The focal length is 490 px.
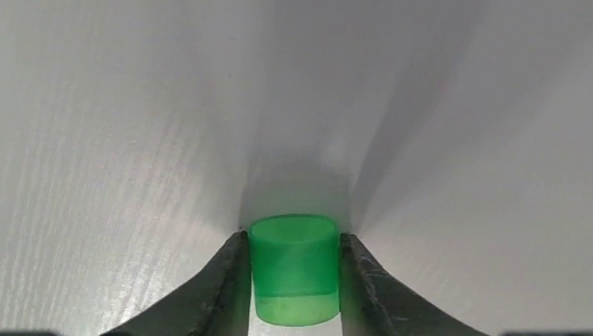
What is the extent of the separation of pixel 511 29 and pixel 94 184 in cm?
11.9

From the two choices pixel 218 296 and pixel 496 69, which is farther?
pixel 496 69

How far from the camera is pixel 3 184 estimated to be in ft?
0.455

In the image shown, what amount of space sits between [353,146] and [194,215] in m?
0.051

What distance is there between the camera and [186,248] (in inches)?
5.96

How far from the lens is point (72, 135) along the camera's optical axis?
13.3 cm

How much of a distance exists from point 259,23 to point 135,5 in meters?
0.030

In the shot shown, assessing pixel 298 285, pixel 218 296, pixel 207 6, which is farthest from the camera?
pixel 298 285

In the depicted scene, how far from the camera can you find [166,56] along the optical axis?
12.4 centimetres

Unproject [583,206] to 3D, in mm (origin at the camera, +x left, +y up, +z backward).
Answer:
(-88, -12, -149)

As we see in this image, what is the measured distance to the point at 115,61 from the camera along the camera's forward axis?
124 mm

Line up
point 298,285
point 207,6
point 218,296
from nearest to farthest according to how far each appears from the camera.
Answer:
point 218,296
point 207,6
point 298,285

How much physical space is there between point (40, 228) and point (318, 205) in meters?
0.083

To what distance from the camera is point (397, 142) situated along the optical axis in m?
0.137

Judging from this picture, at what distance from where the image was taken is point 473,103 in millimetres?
132

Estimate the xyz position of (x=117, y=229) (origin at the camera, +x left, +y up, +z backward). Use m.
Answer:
(0.054, -0.018, -0.147)

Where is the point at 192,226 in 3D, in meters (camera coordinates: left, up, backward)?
(0.031, -0.018, -0.147)

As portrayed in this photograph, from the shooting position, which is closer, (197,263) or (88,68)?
(88,68)

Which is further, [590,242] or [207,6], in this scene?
[590,242]

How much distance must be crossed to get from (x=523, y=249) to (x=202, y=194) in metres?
0.103

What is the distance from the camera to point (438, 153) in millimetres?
139

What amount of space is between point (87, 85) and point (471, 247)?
4.80 inches

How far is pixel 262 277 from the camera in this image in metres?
0.142
